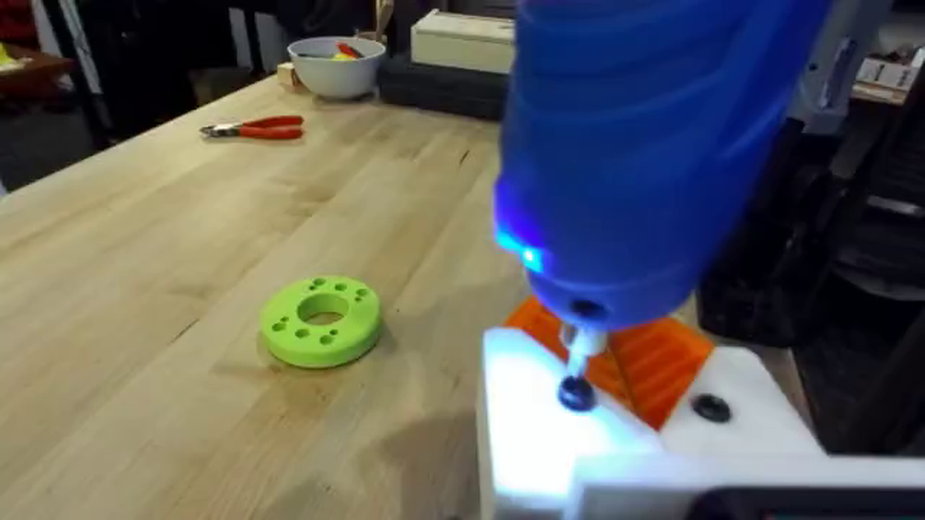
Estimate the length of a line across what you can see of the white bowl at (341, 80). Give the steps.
Actual size ≈ 12.3 cm
Edge pixels: (294, 65), (377, 69)
Apparent size = √((377 − 294)² + (69 − 65)²) = 83 px
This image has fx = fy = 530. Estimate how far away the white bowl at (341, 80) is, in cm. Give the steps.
Depth = focal length × actual size / apparent size = 530 × 12.3 / 83 = 78.5 cm
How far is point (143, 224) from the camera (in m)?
0.520
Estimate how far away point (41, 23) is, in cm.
282.2
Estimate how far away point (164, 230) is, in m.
0.515
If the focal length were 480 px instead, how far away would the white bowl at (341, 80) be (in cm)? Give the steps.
Depth = focal length × actual size / apparent size = 480 × 12.3 / 83 = 71.1 cm
